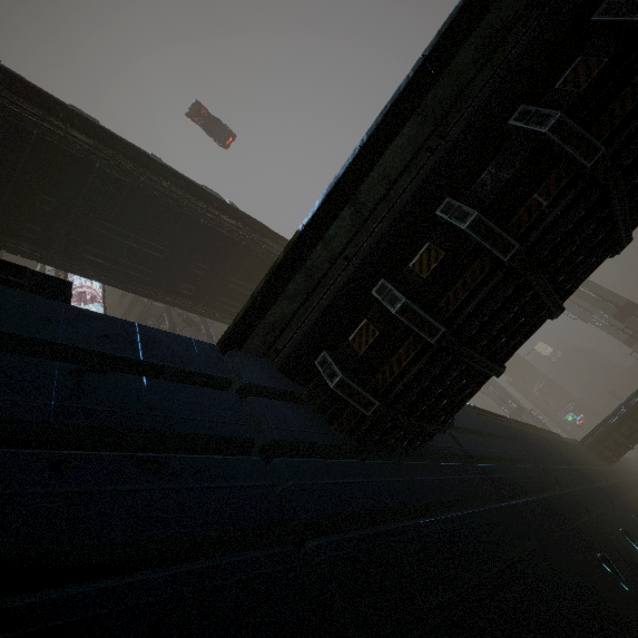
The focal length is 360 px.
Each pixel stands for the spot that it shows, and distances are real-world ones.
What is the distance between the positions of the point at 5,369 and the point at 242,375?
2.57m

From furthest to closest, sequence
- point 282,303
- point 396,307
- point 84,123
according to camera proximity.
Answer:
point 84,123 → point 282,303 → point 396,307

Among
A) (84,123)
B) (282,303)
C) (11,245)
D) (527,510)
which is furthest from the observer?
(11,245)

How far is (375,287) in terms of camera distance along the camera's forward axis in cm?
490

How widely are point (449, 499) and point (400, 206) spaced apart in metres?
4.67

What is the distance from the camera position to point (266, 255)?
1790cm

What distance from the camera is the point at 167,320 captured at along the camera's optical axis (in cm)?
2336

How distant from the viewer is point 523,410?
1874 inches

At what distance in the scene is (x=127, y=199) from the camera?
13.7 m

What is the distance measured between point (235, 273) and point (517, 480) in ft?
46.3

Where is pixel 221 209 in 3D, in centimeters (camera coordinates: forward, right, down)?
(1628, -449, -505)

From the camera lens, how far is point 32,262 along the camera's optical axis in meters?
34.0

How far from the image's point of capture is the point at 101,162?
12.6 metres

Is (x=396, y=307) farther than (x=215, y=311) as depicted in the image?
No

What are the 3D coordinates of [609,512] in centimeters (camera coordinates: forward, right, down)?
(1399, 1133, 752)

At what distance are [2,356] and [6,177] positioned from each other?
41.8 ft

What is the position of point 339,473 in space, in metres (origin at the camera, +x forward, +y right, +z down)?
(4.50, 0.25, 1.91)

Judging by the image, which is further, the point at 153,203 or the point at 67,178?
the point at 153,203

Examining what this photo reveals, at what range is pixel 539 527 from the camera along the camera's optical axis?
24.1ft

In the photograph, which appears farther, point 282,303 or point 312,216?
point 282,303

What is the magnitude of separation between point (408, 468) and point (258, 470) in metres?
3.05

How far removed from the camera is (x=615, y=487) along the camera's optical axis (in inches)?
756

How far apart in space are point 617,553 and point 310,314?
11.7m
